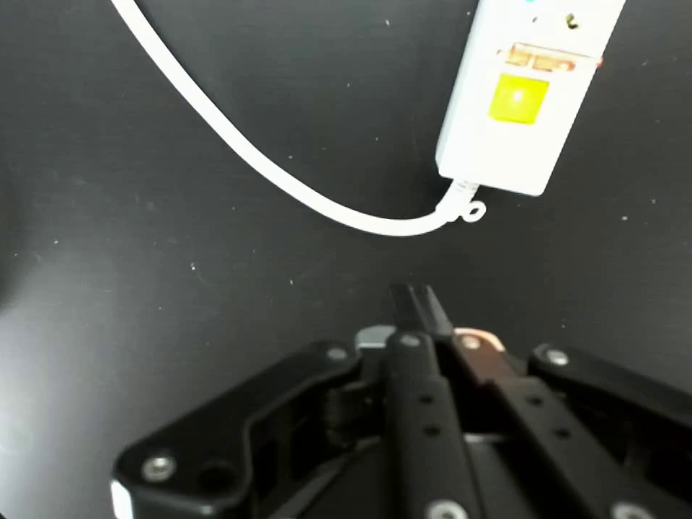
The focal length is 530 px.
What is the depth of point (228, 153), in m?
0.30
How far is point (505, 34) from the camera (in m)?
0.22
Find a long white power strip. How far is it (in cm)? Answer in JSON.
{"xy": [461, 128], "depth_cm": 23.8}
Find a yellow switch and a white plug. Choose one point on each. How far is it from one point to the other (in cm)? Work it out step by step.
Yellow switch: at (519, 96), depth ≈ 22.6 cm
White plug: at (538, 38), depth ≈ 22.0 cm
Difference across the image ≈ 2.3 cm
Depth difference = 22.6 − 22.0 = 0.6 cm
Straight-line distance = √(difference across the image² + depth difference²) = √(2.3² + 0.6²) = 2.4 cm
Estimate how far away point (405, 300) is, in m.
0.15
